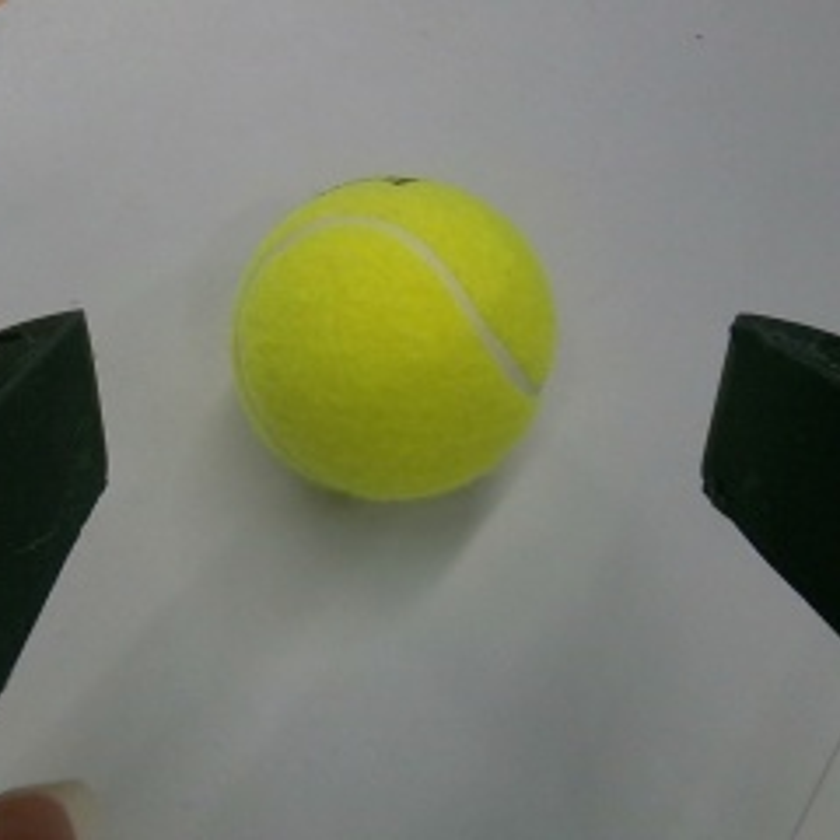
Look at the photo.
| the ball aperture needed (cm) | 6.2 |
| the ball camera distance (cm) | 13.1 |
